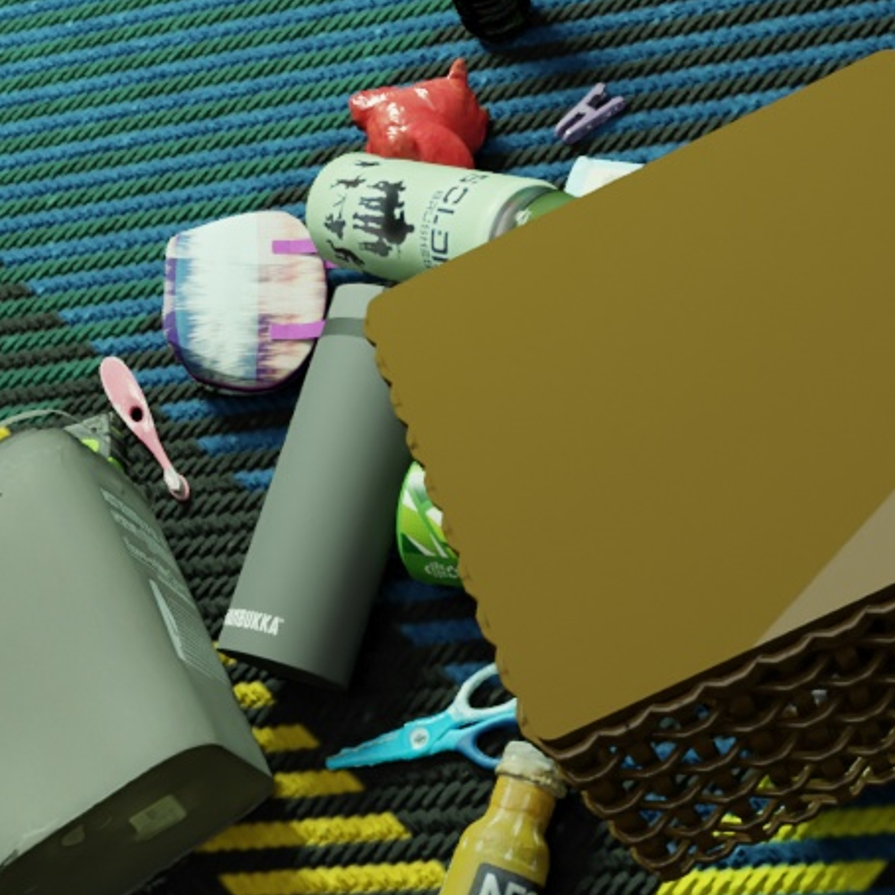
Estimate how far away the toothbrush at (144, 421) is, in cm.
122.1
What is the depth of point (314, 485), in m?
1.063
